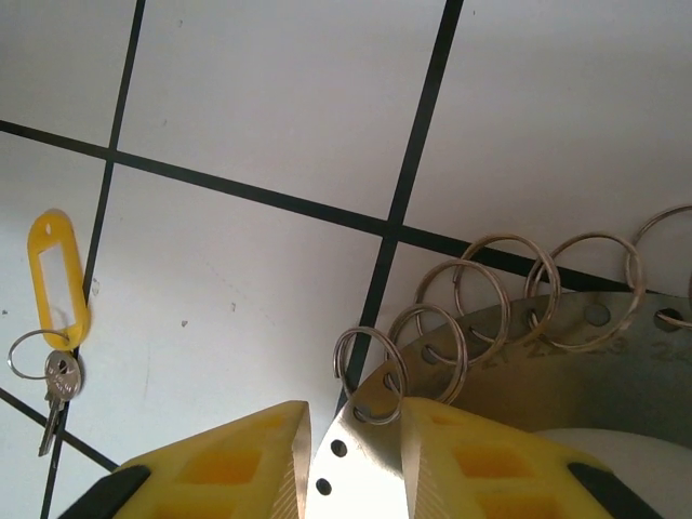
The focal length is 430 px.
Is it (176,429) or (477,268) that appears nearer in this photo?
(477,268)

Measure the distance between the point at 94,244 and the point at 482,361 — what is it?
0.13 meters

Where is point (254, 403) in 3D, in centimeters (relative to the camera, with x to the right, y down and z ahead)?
(-2.6, 3.9, 11.9)

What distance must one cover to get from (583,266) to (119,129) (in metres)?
0.14

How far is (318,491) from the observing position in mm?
112

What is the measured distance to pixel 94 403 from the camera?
145mm

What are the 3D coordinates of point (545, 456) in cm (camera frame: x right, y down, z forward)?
(3.1, 3.0, 6.5)

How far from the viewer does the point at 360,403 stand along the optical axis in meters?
0.11

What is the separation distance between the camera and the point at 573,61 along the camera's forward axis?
8.8 centimetres

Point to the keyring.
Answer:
(401, 370)

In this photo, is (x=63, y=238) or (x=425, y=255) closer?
(x=425, y=255)

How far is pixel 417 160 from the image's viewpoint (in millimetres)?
101

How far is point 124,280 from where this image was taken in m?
0.14

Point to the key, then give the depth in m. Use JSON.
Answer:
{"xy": [55, 389], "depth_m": 0.150}

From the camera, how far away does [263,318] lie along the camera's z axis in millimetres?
118

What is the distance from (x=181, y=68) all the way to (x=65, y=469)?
14.4 cm

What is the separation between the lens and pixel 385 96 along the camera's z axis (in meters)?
0.10

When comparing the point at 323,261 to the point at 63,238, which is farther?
the point at 63,238

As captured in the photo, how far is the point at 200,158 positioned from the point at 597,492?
0.12 meters
